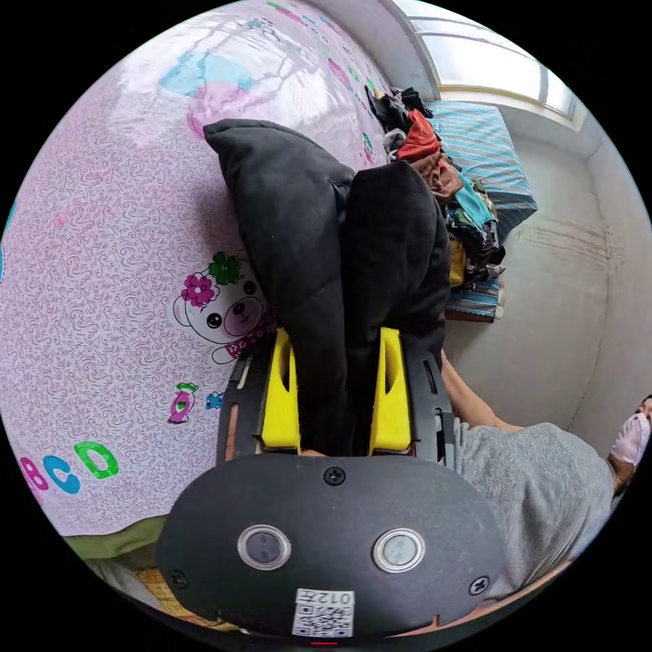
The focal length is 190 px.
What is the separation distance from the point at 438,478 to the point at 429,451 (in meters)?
0.015

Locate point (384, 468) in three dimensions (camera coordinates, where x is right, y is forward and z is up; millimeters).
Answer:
(17, 47, -41)

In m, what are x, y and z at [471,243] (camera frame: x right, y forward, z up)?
(0.783, 0.808, 0.485)

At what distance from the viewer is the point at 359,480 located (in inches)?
1.78

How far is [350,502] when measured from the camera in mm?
40

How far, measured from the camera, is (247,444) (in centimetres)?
5.9

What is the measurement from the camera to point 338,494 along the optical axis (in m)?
0.042

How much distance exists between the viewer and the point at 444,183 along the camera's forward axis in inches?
24.77

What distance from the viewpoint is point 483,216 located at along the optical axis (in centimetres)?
77.6

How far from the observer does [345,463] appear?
5.0cm

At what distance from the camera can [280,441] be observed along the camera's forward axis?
0.062 m

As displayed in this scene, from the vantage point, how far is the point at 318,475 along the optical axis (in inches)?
1.83

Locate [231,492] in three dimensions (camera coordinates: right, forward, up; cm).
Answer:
(-2.9, 4.0, -4.7)
